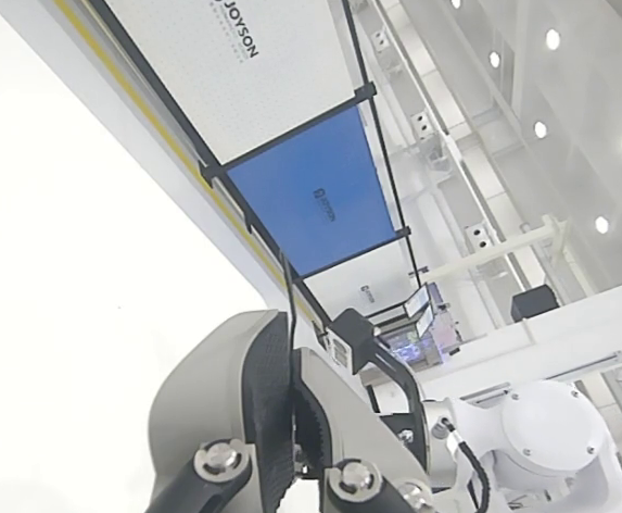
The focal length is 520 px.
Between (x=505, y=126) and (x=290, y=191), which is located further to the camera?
(x=505, y=126)

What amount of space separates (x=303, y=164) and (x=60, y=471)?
111.31 inches

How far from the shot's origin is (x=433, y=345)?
412.7 centimetres

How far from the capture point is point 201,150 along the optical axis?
284.7 cm

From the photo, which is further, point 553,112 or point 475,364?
point 553,112

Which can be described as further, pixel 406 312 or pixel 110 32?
pixel 406 312

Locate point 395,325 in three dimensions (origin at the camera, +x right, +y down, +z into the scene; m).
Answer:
(0.701, 0.588, 4.004)

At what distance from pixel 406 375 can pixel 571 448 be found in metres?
0.134

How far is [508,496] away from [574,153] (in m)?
5.477

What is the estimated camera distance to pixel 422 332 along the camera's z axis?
406.4cm

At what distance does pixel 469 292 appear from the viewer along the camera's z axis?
16.420 ft

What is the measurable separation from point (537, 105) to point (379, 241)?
2.919 m

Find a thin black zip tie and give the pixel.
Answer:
(289,279)

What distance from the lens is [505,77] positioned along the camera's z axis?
5715 millimetres

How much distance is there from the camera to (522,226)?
542.0cm

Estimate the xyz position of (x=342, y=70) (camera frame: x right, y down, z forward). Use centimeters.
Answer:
(15.2, -90.0, 265.9)

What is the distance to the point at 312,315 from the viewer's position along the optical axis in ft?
13.416

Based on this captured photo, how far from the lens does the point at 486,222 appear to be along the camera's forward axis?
5.328m
